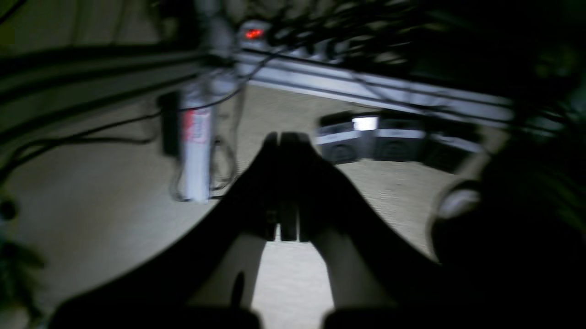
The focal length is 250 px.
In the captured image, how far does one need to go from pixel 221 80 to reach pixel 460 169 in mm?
561

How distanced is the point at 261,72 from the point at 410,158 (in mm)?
386

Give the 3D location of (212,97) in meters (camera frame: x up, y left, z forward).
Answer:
(0.147, 0.178, 0.546)

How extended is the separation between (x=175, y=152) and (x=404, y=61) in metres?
0.550

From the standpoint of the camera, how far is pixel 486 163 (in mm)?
549

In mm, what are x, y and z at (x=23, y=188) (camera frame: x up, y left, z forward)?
(-77, 861, 786)

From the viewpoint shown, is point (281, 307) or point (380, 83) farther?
point (281, 307)

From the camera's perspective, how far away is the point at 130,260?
35.39 inches

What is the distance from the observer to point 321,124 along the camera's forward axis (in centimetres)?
59.5

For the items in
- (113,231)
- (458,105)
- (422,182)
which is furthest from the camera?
(113,231)

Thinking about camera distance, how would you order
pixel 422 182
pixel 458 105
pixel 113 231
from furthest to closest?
pixel 113 231, pixel 422 182, pixel 458 105

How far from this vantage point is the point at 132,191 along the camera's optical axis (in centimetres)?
76.2

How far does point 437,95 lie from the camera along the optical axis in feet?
1.596

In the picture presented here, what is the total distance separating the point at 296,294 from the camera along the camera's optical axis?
0.856m

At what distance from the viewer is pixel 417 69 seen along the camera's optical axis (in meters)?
0.475

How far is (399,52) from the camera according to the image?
0.469m

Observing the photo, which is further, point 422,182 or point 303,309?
point 303,309

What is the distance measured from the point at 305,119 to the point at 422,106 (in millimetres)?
249

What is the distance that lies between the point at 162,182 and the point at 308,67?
541mm

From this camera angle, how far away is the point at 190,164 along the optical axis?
63.3 cm

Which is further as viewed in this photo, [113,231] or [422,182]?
[113,231]

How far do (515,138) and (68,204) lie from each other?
1.230 m

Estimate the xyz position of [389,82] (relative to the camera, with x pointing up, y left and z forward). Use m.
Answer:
(0.160, -0.188, 0.490)
